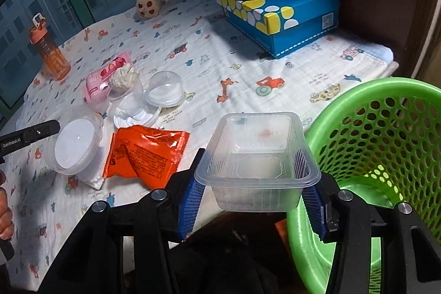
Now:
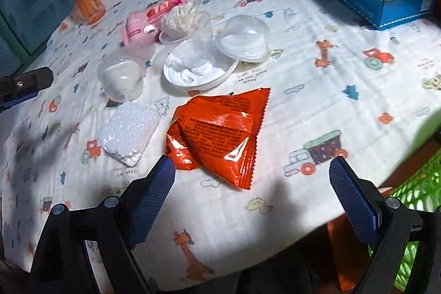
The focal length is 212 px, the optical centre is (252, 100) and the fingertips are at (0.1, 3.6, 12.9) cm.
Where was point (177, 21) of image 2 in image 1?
[120, 80]
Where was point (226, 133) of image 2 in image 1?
[157, 159]
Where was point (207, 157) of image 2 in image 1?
[145, 175]
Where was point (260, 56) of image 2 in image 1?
[177, 100]
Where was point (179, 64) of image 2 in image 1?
[124, 113]
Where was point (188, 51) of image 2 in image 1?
[129, 103]
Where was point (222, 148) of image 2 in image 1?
[154, 169]
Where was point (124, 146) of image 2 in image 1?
[92, 175]
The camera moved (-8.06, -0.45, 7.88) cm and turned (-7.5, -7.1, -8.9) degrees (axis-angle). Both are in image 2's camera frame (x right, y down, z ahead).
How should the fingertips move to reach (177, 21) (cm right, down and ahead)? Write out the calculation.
Match in image 1: (120, 80)
Lens distortion: too large to triangulate
Estimated depth ≈ 26.4 cm
Right of the camera ≈ -10.2 cm
Down from the camera ≈ -11.0 cm
Offset = (right, down, depth) - fingertips = (-10.2, -11.0, 26.4) - (0.1, 3.6, 12.9) = (-10.3, -14.6, 13.5) cm
If I closed now, would that point be between the fingertips? no
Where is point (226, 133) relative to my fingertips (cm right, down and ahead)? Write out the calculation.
Match in image 1: (157, 159)
Lens distortion: too large to triangulate
Estimated depth ≈ 16.4 cm
Right of the camera = (x - centre x) × depth / focal length = (226 - 252) × 16.4 / 212 = -2.0 cm
Down from the camera = (y - centre y) × depth / focal length = (133 - 100) × 16.4 / 212 = 2.6 cm
Offset = (right, down, depth) - fingertips = (-2.0, 2.6, 16.4) - (0.1, 3.6, 12.9) = (-2.1, -1.0, 3.5) cm
If I closed now, would that point be between the fingertips? no
